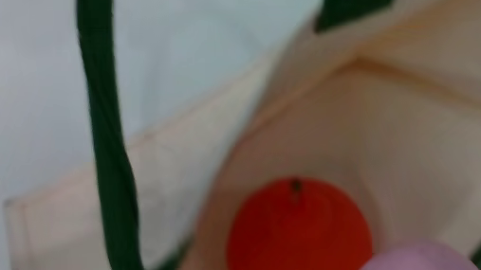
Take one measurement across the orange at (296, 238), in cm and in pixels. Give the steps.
Real size ≈ 9.2 cm
Edges: (228, 238), (371, 238)
Apparent size = 371 − 228 = 143 px
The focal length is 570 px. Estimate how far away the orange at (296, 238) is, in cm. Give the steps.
Depth = focal length × real size ÷ apparent size = 570 × 9.2 ÷ 143 = 36.7 cm
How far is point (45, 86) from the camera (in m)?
0.508
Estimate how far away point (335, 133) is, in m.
0.420
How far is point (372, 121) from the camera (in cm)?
42.2
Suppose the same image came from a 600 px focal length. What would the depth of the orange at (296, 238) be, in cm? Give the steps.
Depth = focal length × real size ÷ apparent size = 600 × 9.2 ÷ 143 = 38.6 cm
